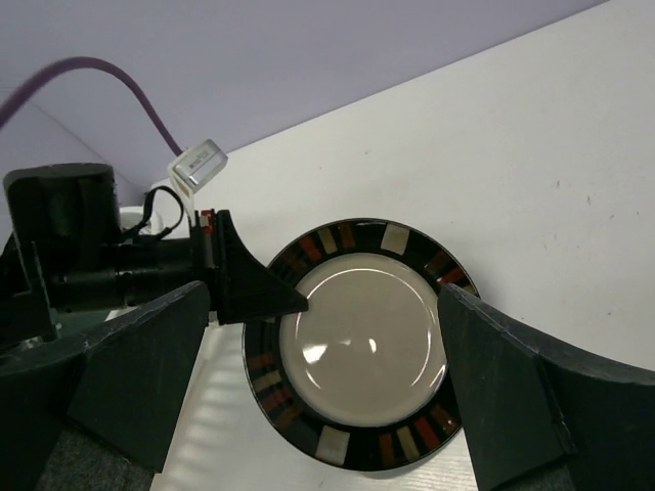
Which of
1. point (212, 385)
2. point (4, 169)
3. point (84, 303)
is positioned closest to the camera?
point (84, 303)

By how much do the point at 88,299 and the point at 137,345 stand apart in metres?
0.249

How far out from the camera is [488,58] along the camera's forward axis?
1.962 feet

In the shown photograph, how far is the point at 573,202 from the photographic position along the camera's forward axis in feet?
1.327

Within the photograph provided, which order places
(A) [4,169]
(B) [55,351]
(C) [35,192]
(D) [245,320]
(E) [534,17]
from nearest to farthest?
(B) [55,351]
(C) [35,192]
(D) [245,320]
(E) [534,17]
(A) [4,169]

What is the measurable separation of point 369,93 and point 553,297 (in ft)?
1.578

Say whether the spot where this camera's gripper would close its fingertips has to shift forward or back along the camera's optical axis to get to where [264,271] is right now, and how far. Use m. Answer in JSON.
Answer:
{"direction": "forward", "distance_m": 0.207}

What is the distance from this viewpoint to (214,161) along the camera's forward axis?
0.340 metres

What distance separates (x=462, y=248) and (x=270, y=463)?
0.301 meters

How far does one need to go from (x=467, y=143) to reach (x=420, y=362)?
0.302 m

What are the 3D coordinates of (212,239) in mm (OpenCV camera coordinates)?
(-102, -2, 330)

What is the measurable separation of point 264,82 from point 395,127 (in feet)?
0.848

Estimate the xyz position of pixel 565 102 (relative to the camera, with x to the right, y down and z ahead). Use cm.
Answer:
(27.7, -16.9, 48.1)

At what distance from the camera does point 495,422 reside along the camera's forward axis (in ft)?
0.312

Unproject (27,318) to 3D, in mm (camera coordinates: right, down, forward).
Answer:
(-217, 53, 278)

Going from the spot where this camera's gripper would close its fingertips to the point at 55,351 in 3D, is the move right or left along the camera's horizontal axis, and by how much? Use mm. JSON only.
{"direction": "left", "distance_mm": 54}

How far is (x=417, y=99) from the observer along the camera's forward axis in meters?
0.627

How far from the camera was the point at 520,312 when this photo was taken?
1.214ft

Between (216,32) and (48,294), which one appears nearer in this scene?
(48,294)

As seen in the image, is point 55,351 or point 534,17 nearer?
point 55,351

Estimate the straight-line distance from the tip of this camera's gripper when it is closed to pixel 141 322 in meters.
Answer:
0.064

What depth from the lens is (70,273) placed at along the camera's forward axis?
11.76 inches

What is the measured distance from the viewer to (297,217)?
60.7 cm

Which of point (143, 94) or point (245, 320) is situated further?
point (143, 94)

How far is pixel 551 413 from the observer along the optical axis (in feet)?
0.230

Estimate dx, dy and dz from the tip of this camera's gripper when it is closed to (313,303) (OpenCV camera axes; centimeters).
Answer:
(-1.7, 4.0, 24.3)

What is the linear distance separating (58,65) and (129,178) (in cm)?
28.3
